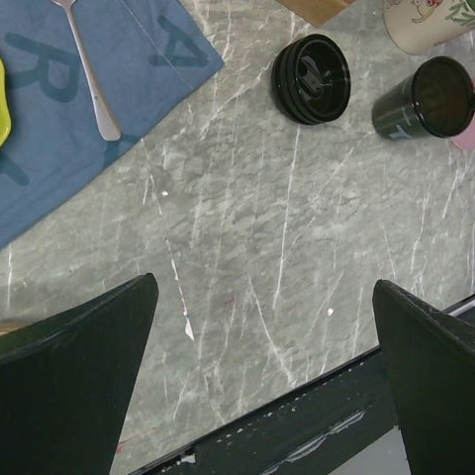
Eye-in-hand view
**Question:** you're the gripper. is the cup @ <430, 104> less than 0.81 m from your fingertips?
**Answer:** yep

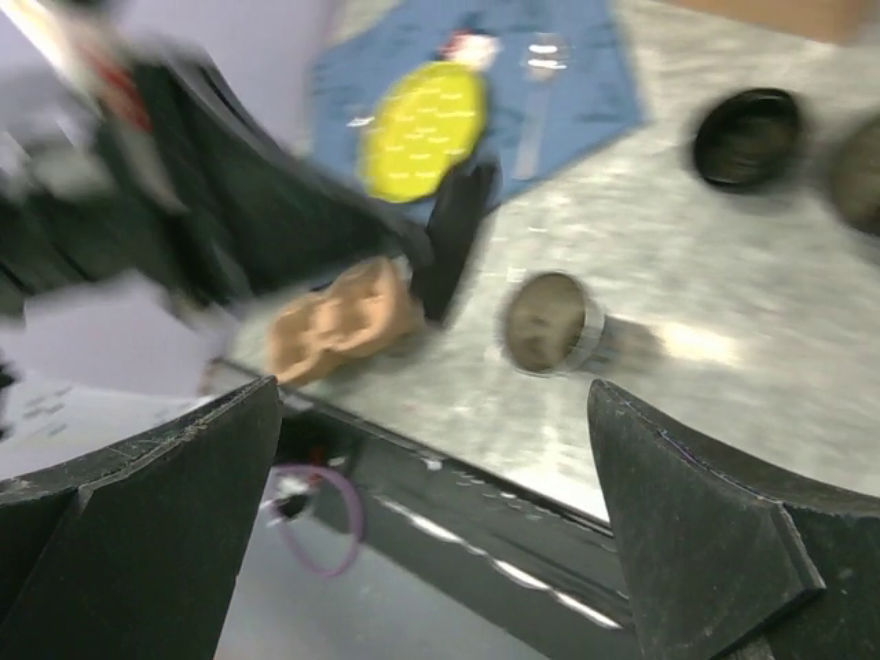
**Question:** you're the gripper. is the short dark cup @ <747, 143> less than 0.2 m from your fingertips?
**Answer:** nope

